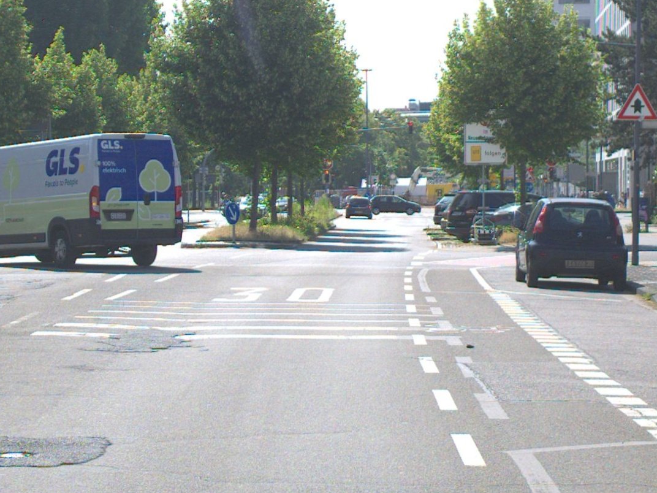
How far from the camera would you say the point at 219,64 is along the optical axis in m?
61.3

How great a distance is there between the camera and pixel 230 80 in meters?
61.5

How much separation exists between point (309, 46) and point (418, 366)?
142ft

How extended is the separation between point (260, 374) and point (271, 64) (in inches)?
1724

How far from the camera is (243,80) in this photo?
60.8m

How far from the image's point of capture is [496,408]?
14.8 m

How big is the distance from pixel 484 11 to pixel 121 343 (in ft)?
140

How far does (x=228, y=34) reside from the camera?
61.7 m

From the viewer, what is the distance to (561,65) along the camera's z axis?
60299 millimetres

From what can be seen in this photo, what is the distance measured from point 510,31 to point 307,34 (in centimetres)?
589

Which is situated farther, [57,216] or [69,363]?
[57,216]

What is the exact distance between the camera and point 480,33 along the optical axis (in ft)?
203

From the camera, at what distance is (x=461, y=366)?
1809cm

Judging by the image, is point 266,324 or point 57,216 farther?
point 57,216

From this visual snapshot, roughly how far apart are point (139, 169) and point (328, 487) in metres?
29.1

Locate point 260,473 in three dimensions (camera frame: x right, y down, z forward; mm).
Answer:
(-365, 1217, 11333)

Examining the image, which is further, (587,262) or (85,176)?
(85,176)

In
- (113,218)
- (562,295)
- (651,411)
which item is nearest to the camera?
(651,411)

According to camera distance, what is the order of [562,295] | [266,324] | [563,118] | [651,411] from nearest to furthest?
1. [651,411]
2. [266,324]
3. [562,295]
4. [563,118]

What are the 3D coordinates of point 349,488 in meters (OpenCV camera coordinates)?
(0.11, 1.24, 10.89)

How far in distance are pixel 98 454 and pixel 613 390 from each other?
5.40 meters

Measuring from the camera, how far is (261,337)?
21514 mm

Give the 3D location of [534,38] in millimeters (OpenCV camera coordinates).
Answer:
(5978, -5976, 60997)
